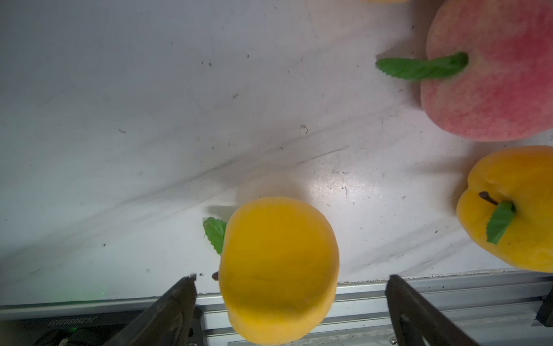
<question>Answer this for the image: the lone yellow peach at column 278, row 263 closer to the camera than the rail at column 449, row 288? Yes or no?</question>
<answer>Yes.</answer>
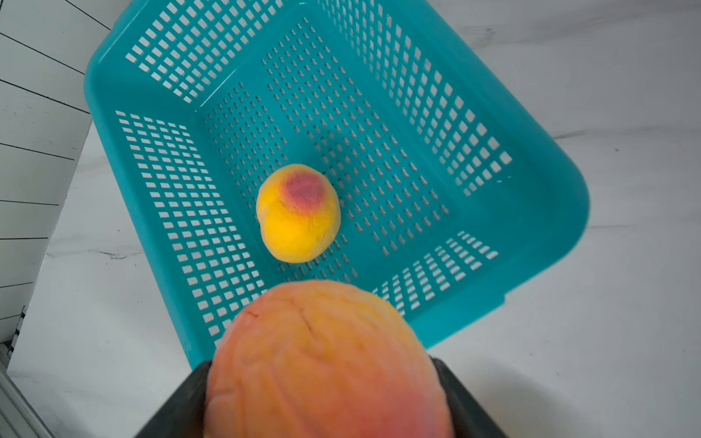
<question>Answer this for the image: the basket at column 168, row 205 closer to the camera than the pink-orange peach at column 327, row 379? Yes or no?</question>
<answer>No.</answer>
